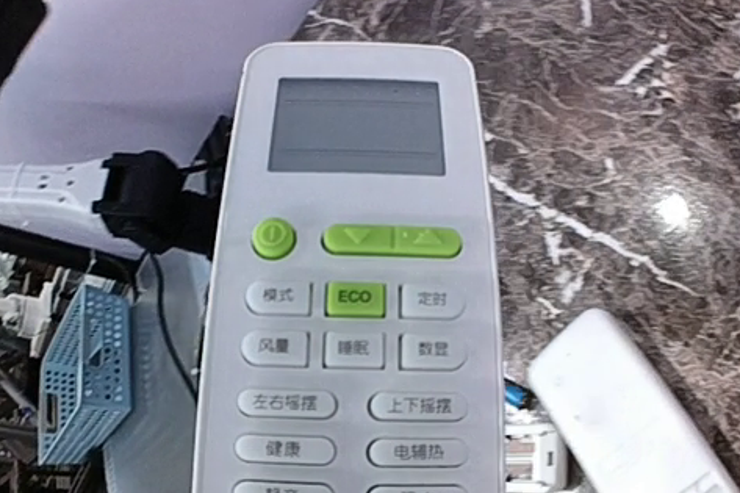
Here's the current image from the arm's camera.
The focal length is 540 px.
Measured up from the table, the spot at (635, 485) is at 1.7 cm.
